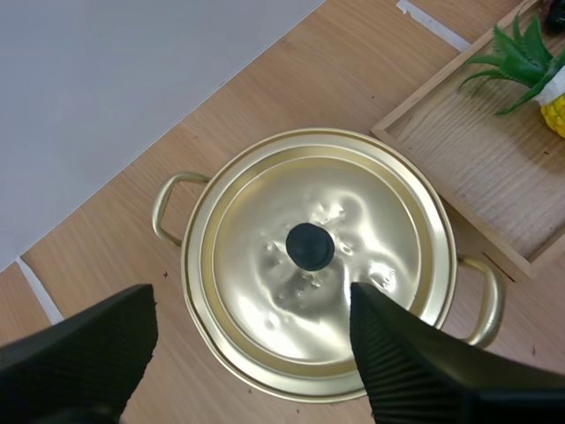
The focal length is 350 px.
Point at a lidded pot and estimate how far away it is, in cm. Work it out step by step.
Position in the image: (266, 222)
Endpoints: (191, 316), (446, 214)
Apparent span = √((446 - 191)² + (316 - 214)²) = 275 px
Actual span ≈ 16.9 cm
Depth = focal length · actual span / apparent span = 350 · 16.9 / 275 = 21.5 cm
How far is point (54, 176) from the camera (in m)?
0.32
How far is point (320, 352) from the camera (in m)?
0.20
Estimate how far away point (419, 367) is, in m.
0.07
